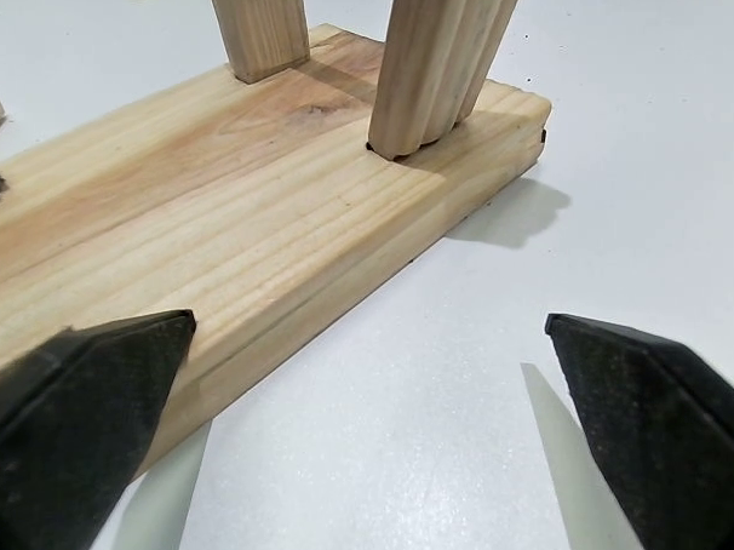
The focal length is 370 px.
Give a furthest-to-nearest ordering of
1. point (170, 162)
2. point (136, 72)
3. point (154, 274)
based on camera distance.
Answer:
point (136, 72) → point (170, 162) → point (154, 274)

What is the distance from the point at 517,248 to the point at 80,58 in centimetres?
33.4

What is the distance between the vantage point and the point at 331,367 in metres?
0.108

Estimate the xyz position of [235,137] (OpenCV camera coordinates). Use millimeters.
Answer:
(-51, -54, 149)

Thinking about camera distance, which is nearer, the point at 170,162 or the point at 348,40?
the point at 170,162

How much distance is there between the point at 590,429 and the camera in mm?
77

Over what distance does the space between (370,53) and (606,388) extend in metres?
0.182

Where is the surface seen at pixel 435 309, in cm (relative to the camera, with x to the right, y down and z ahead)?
(2.2, 1.1, 11.8)

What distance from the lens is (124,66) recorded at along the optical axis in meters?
0.261

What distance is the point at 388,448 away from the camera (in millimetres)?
93

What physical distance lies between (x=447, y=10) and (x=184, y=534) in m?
0.145

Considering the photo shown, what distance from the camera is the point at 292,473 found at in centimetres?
9.1

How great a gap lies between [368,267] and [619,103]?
0.531 ft

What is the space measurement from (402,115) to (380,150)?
0.051 feet

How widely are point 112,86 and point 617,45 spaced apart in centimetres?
30.8

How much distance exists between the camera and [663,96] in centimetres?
18.5

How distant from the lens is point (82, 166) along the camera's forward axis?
14.4 cm

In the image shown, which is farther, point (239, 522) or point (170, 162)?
point (170, 162)

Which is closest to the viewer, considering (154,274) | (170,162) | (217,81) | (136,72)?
(154,274)

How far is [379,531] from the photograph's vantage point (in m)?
0.081

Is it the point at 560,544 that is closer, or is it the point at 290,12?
the point at 560,544

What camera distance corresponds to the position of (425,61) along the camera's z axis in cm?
10.8

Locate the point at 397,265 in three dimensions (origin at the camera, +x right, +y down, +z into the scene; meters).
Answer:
(0.011, -0.003, 0.127)
